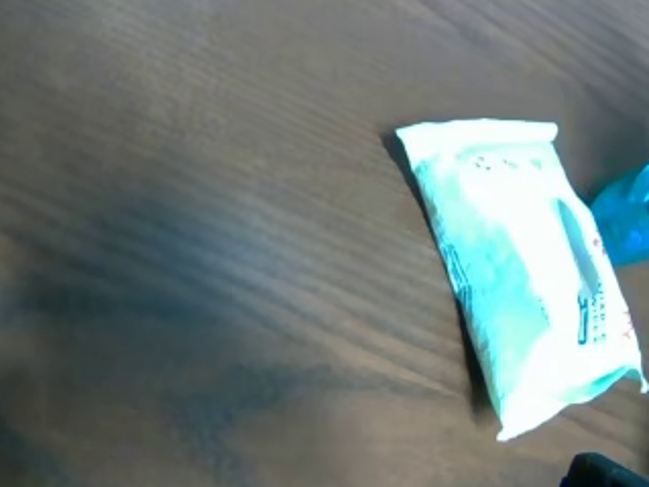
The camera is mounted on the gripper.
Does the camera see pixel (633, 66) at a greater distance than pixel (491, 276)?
yep
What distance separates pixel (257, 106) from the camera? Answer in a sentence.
From the lens, pixel (257, 106) is about 25.5 centimetres away.
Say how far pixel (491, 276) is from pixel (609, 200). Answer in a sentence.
The real-world distance between pixel (491, 276) and pixel (609, 200) is approximately 9.2 centimetres.
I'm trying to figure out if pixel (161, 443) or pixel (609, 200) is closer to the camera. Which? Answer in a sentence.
Out of pixel (161, 443) and pixel (609, 200), closest to the camera is pixel (161, 443).
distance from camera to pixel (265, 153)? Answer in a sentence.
The range from the camera to pixel (265, 153) is 24.9 centimetres.
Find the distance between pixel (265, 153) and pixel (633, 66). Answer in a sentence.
As the crow flies, pixel (265, 153) to pixel (633, 66) is 24.9 centimetres.
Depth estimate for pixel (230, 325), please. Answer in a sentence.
The picture puts pixel (230, 325) at a depth of 21.8 centimetres.
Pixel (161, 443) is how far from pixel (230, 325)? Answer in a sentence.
The segment joining pixel (230, 325) and pixel (161, 443) has a length of 4.5 centimetres.
